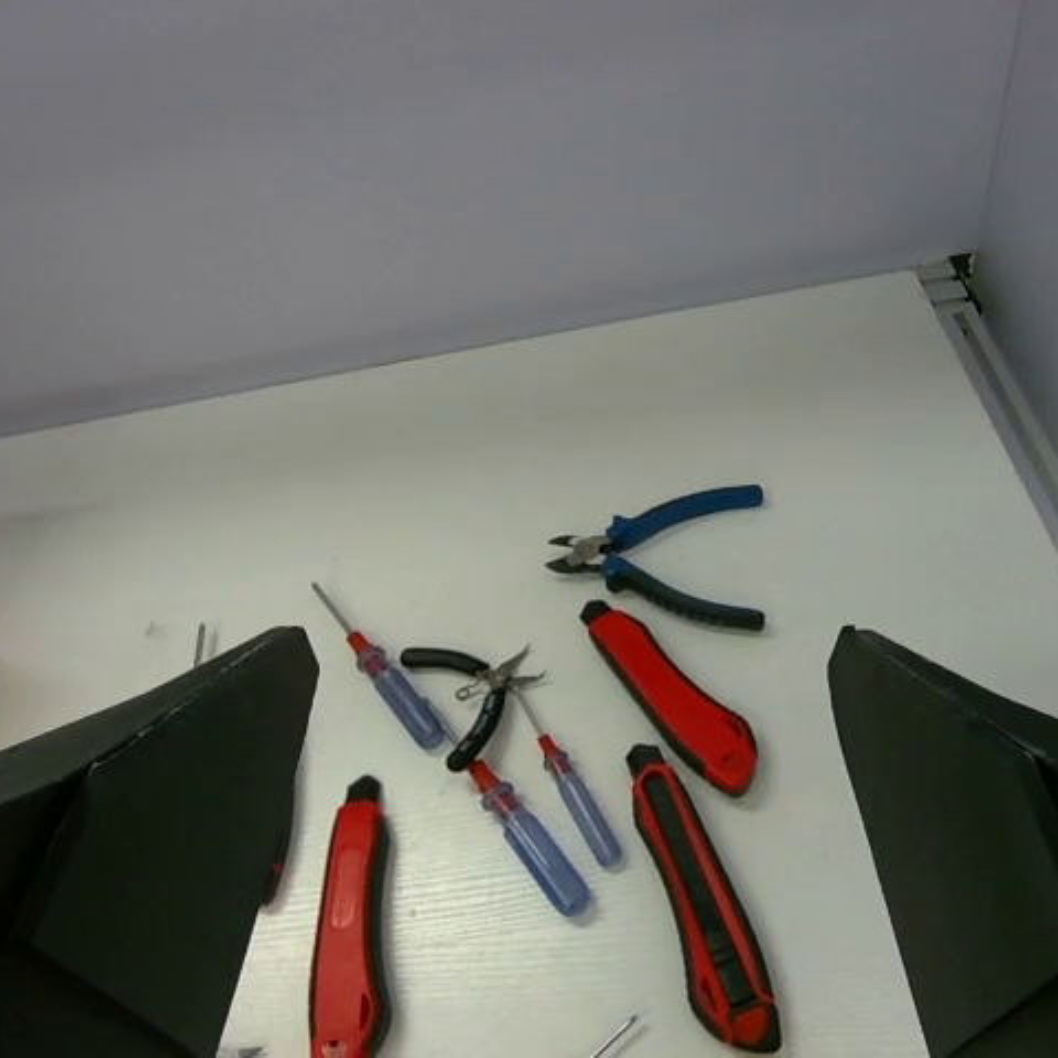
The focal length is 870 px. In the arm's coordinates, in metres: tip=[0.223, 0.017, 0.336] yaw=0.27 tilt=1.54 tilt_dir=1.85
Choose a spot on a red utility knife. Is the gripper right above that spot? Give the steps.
Red utility knife: at (349, 1012)
Where the gripper would land: (706, 1010)
Error right in the picture: about -0.172 m
Error up in the picture: about 0.002 m
Picture right, in the arm's axes = (cos(yaw), sin(yaw)) = (cos(0.27), sin(0.27)) = (0.964, 0.267)
Picture up, in the arm's axes = (-sin(yaw), cos(yaw)) = (-0.267, 0.964)
Move = error right * picture right + error up * picture up = -0.172 * (0.964, 0.267) + 0.002 * (-0.267, 0.964) = (-0.166, -0.044) m
Target = tip + move = (0.223, 0.017) + (-0.166, -0.044) = (0.057, -0.027) m
Length of the move = sqrt((-0.166)^2 + (-0.044)^2) = 0.172 m
Lined up (within 0.02 m)? 0.172 >= 0.02, so no
